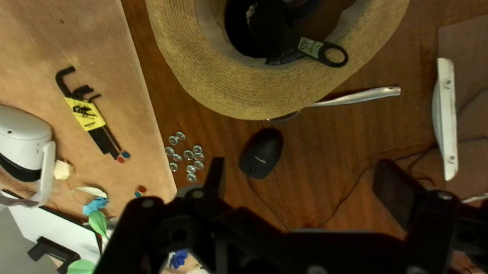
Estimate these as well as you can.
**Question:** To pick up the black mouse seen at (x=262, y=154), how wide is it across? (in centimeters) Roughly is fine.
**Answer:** approx. 6 centimeters

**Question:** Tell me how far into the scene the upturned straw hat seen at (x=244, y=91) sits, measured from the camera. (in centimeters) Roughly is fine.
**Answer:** approx. 34 centimeters

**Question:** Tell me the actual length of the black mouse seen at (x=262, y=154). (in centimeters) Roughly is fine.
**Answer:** approx. 10 centimeters

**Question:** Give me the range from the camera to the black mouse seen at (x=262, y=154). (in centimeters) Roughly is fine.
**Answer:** approx. 49 centimeters

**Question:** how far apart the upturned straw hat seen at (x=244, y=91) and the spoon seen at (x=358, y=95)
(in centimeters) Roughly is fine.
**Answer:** approx. 20 centimeters

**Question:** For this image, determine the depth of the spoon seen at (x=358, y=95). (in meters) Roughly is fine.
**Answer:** approx. 0.43 meters

